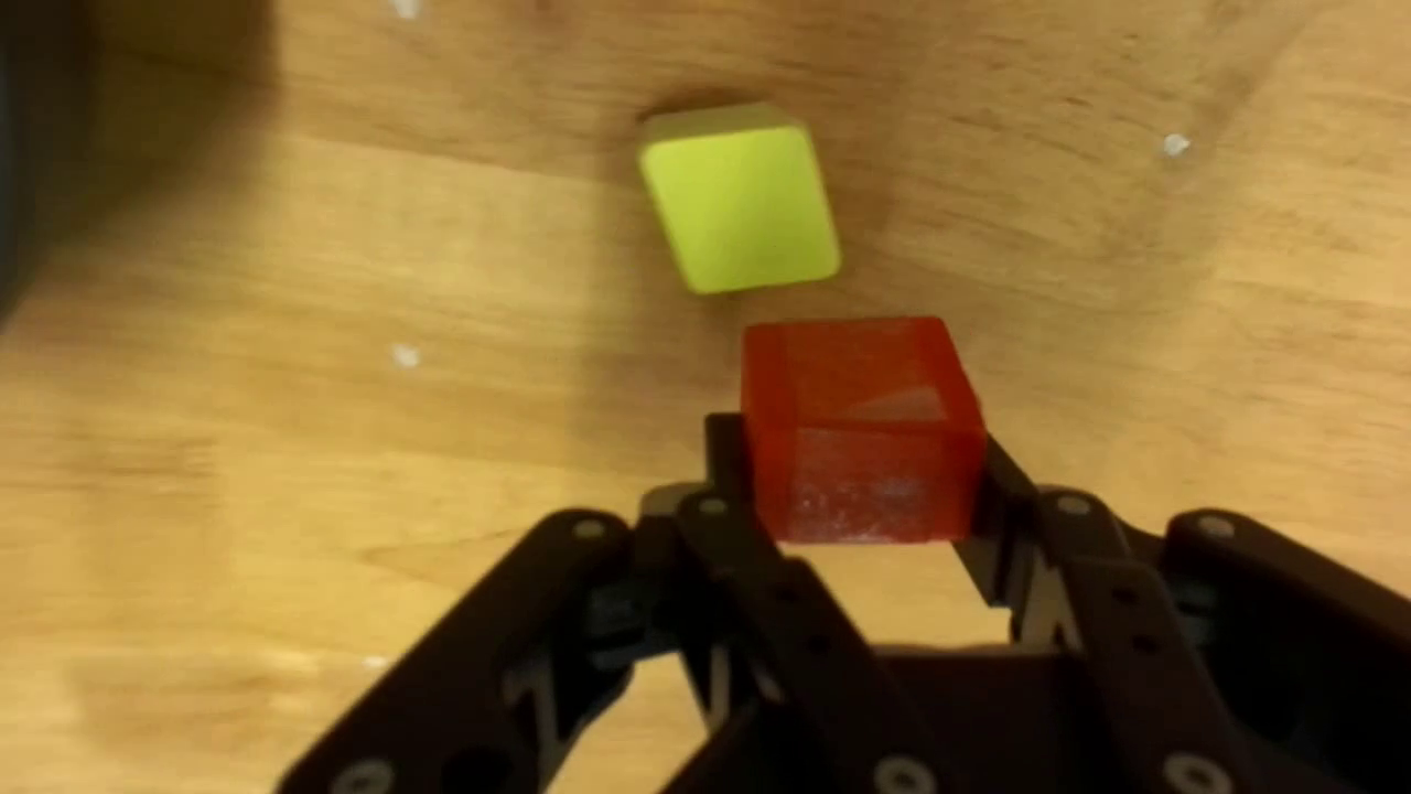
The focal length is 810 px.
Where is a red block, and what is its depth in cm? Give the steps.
Location: (864, 426)
Endpoints: (747, 436), (983, 427)
Size in the image = √((983 - 747)² + (436 - 427)²) = 236 px
Real size ≈ 4.0 cm
Distance = focal length · real size / size in the image = 810 · 4.0 / 236 = 13.7 cm
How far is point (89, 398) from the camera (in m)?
0.19
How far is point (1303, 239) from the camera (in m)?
0.19
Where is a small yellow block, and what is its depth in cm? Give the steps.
Location: (732, 174)
Endpoints: (661, 217), (820, 177)
Size in the image = √((820 - 661)² + (217 - 177)²) = 164 px
Real size ≈ 2.9 cm
Distance = focal length · real size / size in the image = 810 · 2.9 / 164 = 14.3 cm
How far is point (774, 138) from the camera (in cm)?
13.8
